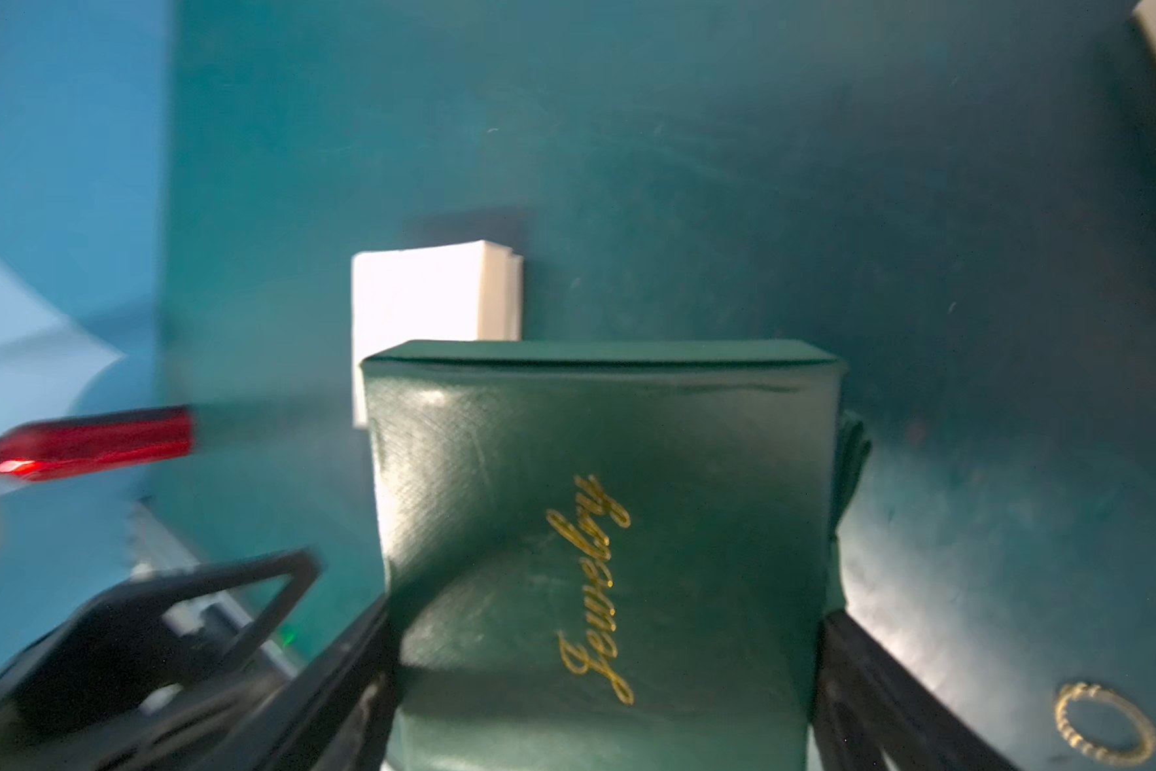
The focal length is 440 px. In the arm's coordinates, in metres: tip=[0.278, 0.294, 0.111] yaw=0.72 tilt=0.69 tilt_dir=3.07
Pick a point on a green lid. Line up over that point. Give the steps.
Green lid: at (601, 544)
Spot straight below the gripper: (612, 633)
Offset right in the picture ≈ 0.006 m, ignoring height (the point only appears left of the landing spot because of the viewpoint)
Offset up in the picture ≈ 0.024 m
Picture right, in the arm's axes = (cos(yaw), sin(yaw)) = (cos(0.72), sin(0.72)) = (0.752, 0.659)
Picture up, in the arm's axes = (-sin(yaw), cos(yaw)) = (-0.659, 0.752)
Move = offset right × picture right + offset up × picture up = 0.006 × (0.752, 0.659) + 0.024 × (-0.659, 0.752) = (-0.011, 0.022) m
Goal = tip + move = (0.278, 0.294) + (-0.011, 0.022) = (0.267, 0.316) m
Distance to move = √((-0.011)² + 0.022²) = 0.025 m
Lined up to begin with (within 0.02 m)? 0.025 ≥ 0.02, so no
